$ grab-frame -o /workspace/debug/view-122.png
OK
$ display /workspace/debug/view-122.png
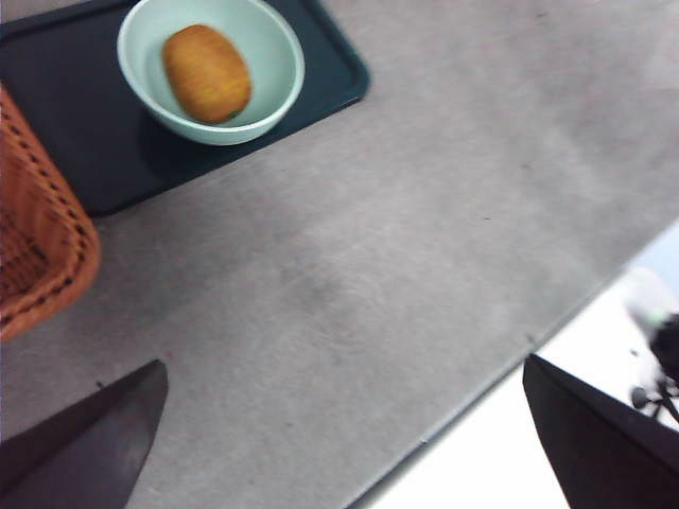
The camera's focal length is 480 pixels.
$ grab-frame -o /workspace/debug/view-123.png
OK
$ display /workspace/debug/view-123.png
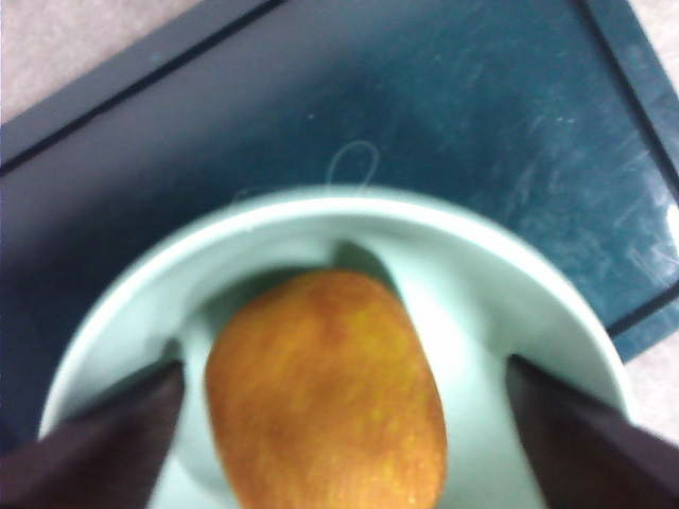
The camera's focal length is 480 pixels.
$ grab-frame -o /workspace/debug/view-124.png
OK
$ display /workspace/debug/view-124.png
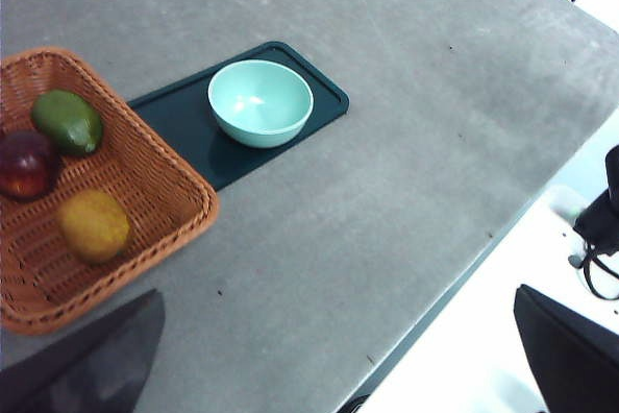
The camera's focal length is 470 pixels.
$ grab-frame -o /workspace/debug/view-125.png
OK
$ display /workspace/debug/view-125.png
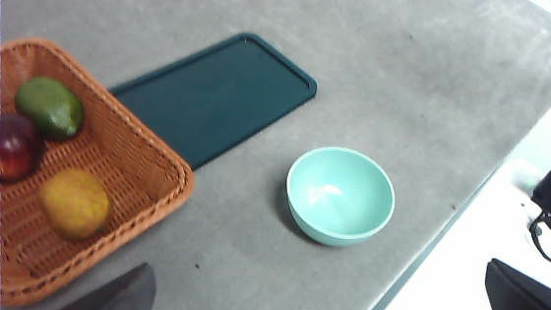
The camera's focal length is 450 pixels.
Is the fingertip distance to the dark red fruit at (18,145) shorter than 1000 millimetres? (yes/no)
Yes
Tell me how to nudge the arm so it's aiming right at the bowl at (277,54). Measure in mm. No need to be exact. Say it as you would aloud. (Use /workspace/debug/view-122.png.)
Left fifty-four millimetres / up eighty-five millimetres
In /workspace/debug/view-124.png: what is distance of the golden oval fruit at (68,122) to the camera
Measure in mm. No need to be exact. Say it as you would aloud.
Four hundred sixty-nine millimetres
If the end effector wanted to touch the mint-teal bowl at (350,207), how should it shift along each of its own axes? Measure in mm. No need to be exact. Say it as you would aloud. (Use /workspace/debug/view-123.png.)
Left zero millimetres / up thirty-nine millimetres / forward fifteen millimetres
